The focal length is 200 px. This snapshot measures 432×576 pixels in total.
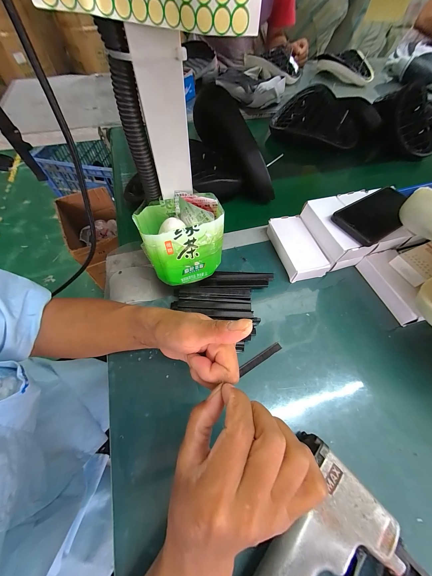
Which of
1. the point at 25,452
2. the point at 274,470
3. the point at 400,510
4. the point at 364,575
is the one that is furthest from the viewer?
the point at 25,452

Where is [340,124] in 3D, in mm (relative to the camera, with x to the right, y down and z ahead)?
(358, -471, 589)

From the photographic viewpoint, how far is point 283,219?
394 millimetres

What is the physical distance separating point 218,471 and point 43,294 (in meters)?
0.289

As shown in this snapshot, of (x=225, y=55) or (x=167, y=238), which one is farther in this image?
(x=225, y=55)

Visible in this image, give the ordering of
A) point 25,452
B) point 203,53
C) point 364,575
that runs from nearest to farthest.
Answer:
point 364,575 → point 25,452 → point 203,53

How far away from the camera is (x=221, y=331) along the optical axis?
0.154 m

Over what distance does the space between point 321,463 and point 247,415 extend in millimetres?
134

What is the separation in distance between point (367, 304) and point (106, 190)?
50.54 inches

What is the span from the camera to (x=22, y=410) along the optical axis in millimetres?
236

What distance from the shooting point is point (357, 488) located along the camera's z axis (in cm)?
19.1

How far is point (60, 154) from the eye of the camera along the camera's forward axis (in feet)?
4.255

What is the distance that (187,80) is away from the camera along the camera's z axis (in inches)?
29.11

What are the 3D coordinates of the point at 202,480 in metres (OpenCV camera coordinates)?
(-0.008, 0.112, 0.119)

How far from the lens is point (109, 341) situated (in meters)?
0.240

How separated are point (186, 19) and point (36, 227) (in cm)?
184.2

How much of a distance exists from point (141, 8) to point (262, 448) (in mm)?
288

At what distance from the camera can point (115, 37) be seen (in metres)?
0.152

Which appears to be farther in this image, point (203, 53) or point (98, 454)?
point (203, 53)

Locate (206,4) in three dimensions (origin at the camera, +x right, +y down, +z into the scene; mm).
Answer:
(-6, -171, 124)

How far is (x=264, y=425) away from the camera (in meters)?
0.127

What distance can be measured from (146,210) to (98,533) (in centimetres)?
48.4
